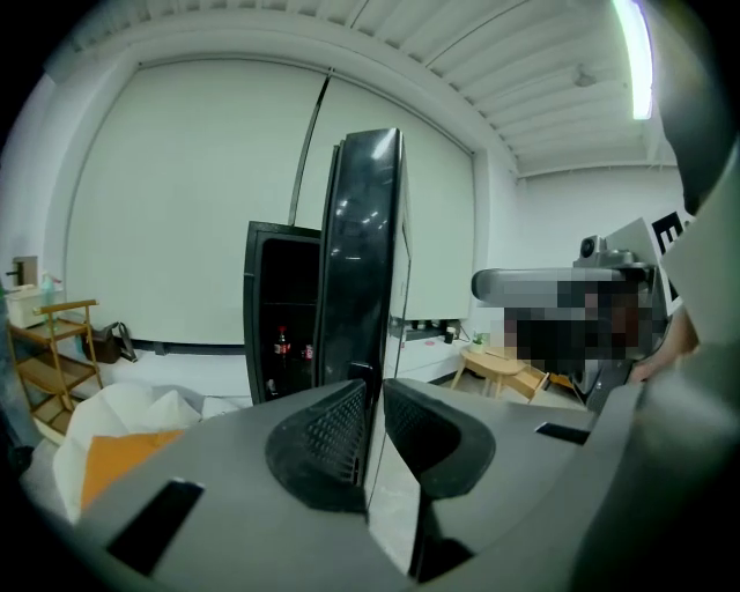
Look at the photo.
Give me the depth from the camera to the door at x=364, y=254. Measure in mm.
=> 105 mm
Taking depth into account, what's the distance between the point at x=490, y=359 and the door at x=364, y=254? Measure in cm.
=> 145 cm
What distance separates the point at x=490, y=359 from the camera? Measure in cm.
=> 112 cm
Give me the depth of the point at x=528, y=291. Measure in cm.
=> 9 cm
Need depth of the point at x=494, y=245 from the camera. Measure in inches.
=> 65 in
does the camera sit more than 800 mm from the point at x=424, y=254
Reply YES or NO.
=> YES
